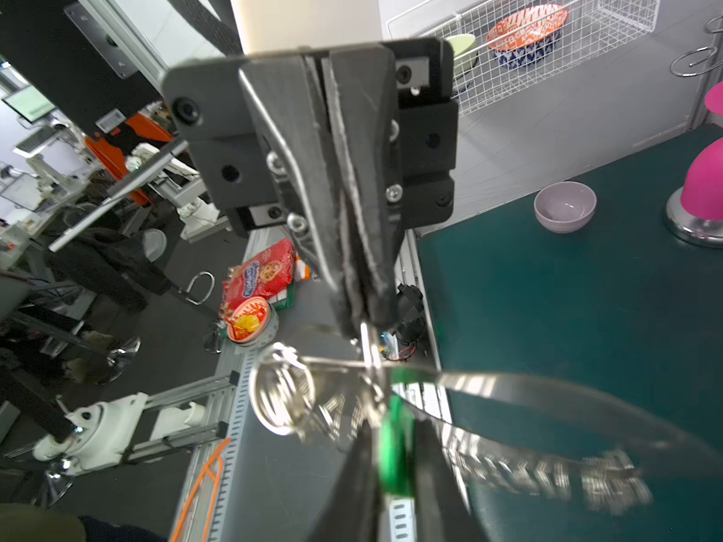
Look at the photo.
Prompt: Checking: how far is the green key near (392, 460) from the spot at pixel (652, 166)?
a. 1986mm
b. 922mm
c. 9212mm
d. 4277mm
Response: b

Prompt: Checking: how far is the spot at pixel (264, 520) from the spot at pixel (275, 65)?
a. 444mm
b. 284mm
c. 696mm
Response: c

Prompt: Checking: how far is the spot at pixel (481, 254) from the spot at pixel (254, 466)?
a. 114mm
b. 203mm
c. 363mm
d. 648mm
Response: d

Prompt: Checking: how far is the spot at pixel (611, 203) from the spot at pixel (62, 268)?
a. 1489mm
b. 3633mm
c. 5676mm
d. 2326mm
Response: d

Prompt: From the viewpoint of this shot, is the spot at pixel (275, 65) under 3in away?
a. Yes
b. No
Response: b

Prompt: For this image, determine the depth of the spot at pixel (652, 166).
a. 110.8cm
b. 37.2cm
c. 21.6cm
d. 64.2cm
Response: d

